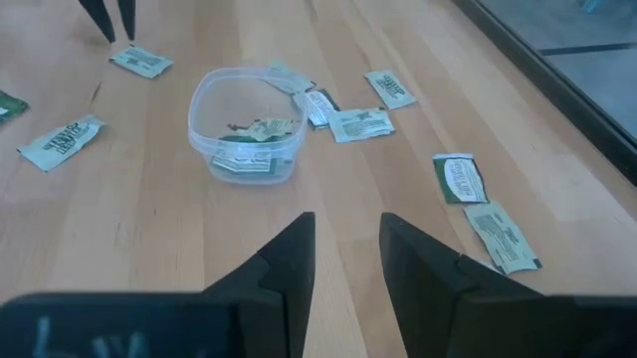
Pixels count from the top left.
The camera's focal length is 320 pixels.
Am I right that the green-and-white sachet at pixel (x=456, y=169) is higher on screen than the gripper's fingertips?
yes
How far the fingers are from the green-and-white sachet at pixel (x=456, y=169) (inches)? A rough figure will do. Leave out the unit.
8
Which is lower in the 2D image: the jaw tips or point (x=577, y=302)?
point (x=577, y=302)
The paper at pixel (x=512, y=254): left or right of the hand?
right
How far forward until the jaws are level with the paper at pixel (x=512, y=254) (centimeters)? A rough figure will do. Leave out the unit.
11
